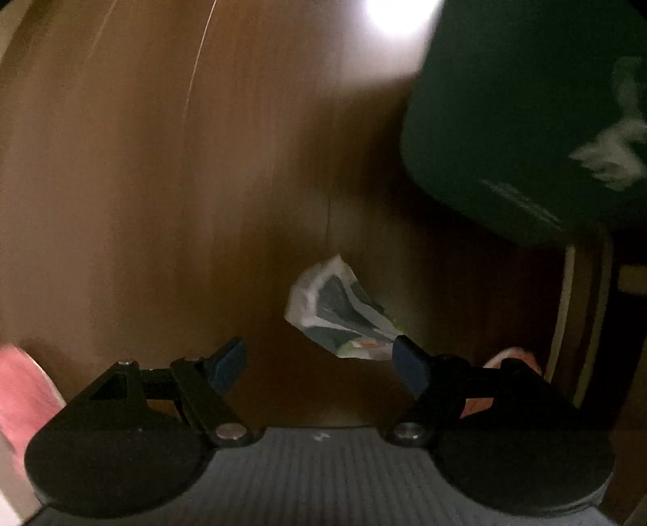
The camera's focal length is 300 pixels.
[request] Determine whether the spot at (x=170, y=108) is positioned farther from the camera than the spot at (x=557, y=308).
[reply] no
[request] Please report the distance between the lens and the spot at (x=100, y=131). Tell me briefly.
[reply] About 21.8cm.
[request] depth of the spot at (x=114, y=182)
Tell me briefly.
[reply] 23.0cm.
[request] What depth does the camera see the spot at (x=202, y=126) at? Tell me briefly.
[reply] It's about 24.0cm away.
